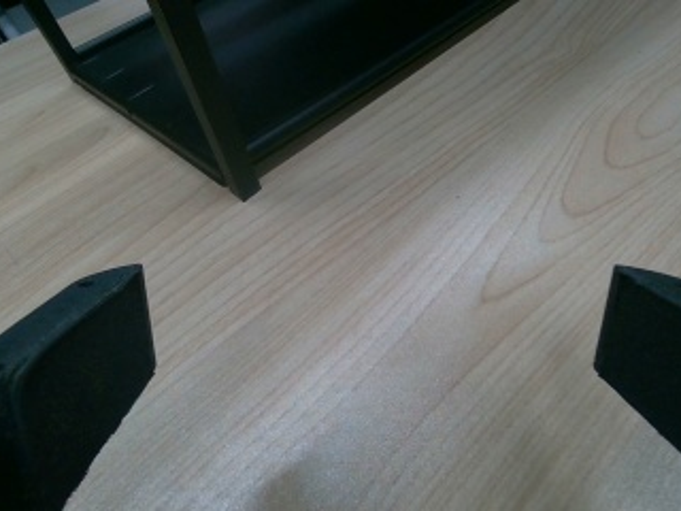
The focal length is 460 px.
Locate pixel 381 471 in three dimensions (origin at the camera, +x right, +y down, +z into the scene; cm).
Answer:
(0.9, 4.6, 9.9)

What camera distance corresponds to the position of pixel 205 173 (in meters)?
0.177

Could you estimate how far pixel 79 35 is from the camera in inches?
12.60

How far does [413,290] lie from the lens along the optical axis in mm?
129

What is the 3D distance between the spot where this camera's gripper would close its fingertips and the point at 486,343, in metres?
0.033

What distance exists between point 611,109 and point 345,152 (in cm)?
9.8

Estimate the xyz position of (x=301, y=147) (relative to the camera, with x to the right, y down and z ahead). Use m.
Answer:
(-0.016, -0.042, 0.182)

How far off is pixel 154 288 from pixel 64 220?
0.198ft

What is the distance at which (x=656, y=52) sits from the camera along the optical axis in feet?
0.630

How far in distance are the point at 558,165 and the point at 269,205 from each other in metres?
0.098

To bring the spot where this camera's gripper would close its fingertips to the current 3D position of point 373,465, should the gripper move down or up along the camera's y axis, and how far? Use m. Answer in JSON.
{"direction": "down", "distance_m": 0.038}

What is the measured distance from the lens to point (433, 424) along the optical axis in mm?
104

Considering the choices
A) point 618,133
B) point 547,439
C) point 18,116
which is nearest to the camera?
point 547,439

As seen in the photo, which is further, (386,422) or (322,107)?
(322,107)

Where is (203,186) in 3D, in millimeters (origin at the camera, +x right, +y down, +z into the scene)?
(-53, -26, 175)

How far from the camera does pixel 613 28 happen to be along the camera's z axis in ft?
0.687

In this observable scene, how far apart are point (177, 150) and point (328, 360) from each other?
112 millimetres

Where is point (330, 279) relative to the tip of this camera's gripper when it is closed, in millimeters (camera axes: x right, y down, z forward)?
(-9, 0, 22)

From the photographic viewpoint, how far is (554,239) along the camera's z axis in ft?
0.441

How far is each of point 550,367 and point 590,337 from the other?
1.3 cm

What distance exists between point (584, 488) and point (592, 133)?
0.121 meters

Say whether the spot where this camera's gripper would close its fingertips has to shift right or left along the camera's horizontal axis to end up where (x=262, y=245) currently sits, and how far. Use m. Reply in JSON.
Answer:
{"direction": "left", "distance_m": 0.031}

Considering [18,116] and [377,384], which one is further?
[18,116]

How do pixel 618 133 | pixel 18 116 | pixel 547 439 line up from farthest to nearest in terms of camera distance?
pixel 18 116 → pixel 618 133 → pixel 547 439

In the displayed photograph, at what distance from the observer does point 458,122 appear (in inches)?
7.04

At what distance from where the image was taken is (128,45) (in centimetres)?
24.3

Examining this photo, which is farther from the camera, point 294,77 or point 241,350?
point 294,77
